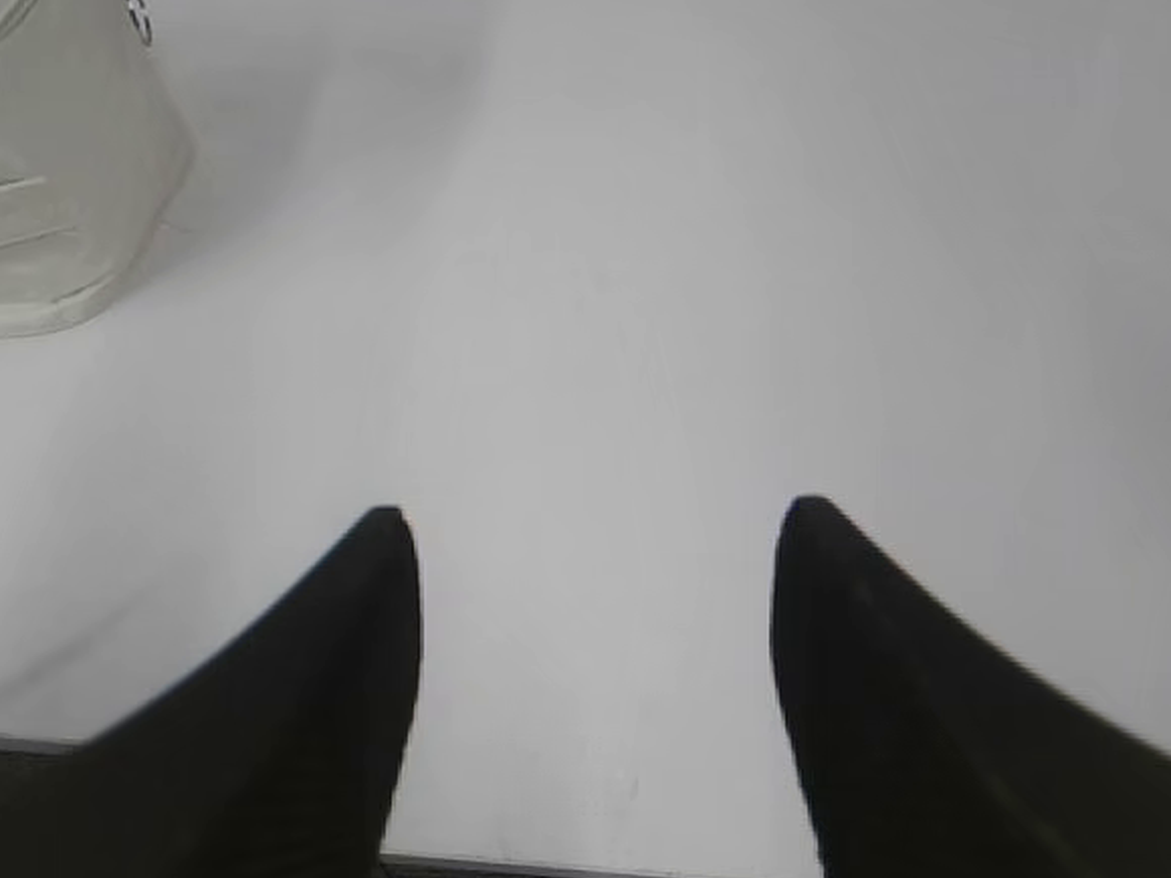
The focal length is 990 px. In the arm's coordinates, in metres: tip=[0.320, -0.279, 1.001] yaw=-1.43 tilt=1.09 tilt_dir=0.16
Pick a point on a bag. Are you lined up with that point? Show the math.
Bag: pixel (51, 154)
Where the gripper would land if lowered vertically: below the picture
Gap right in the picture ~ -0.189 m
Gap up in the picture ~ 0.223 m
Picture right, in the arm's axes = (cos(yaw), sin(yaw)) = (cos(-1.43), sin(-1.43)) = (0.140, -0.990)
Picture up, in the arm's axes = (-sin(yaw), cos(yaw)) = (0.990, 0.140)
Move = gap right * picture right + gap up * picture up = -0.189 * (0.140, -0.990) + 0.223 * (0.990, 0.140) = (0.194, 0.218) m
New position = tip + move = (0.320, -0.279) + (0.194, 0.218) = (0.514, -0.061) m
Length of the move = sqrt(0.194**2 + 0.218**2) = 0.292 m
Lined up (within 0.02 m)? 0.292 >= 0.02, so no
